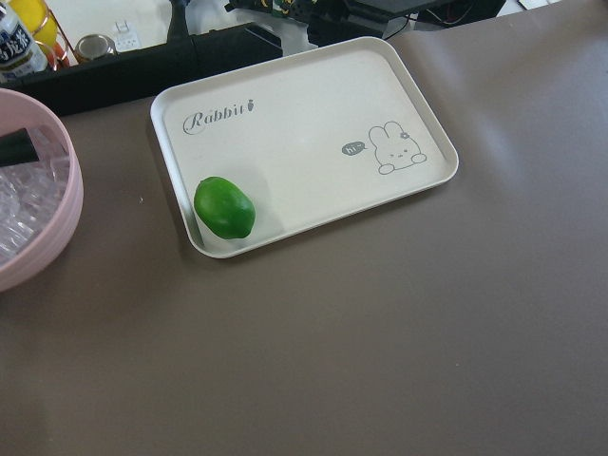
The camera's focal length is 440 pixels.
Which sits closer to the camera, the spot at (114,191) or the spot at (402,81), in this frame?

The spot at (114,191)

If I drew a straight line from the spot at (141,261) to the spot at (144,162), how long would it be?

11.5 cm

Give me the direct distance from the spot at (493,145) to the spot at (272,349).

34.3 cm

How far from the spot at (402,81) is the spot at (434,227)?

19.8 cm

